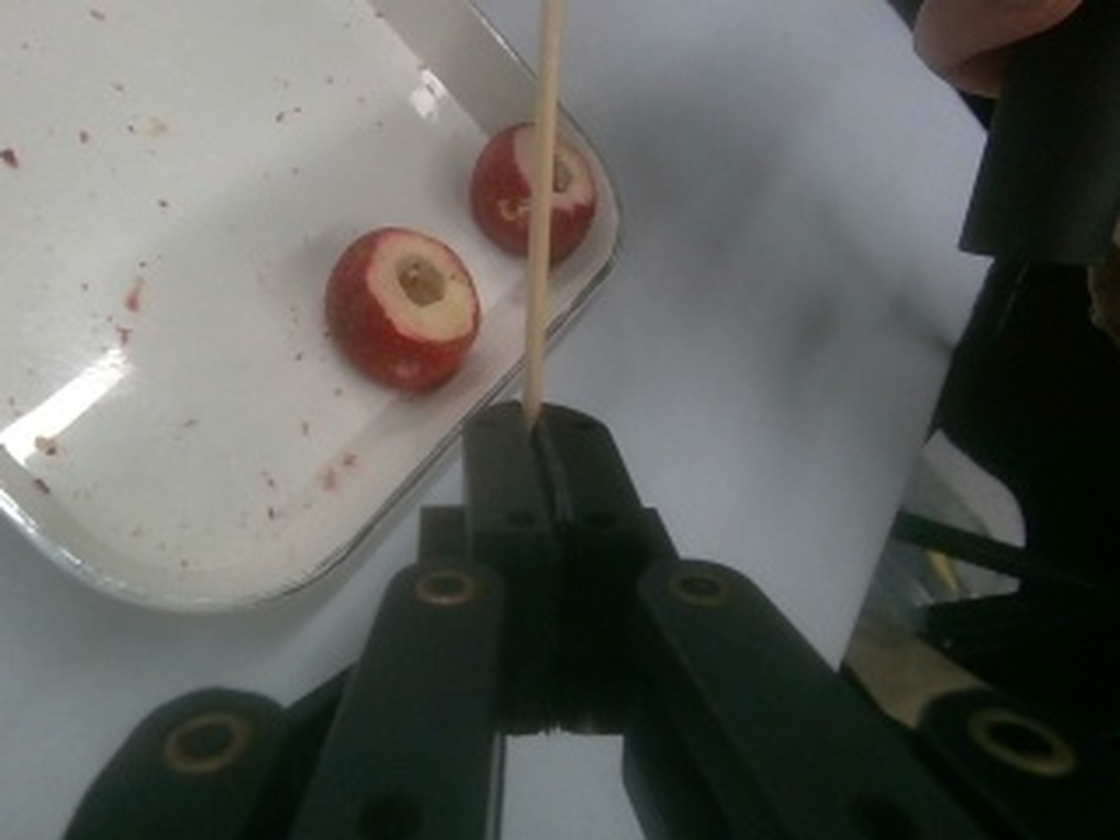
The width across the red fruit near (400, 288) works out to 29 mm.
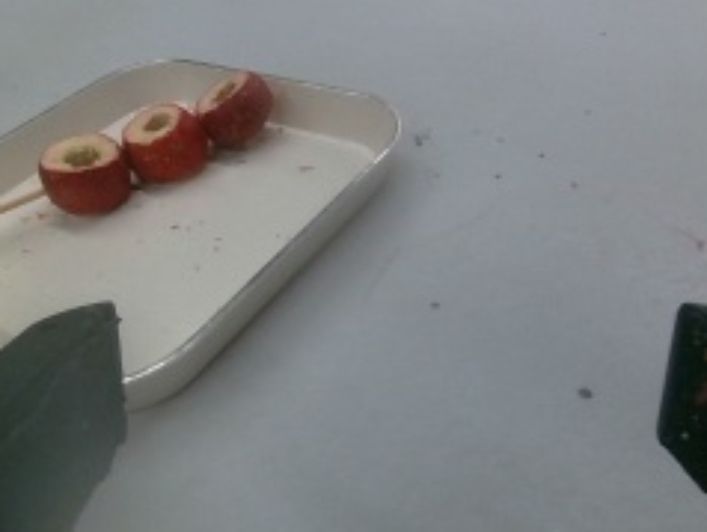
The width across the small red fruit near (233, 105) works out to 28 mm.
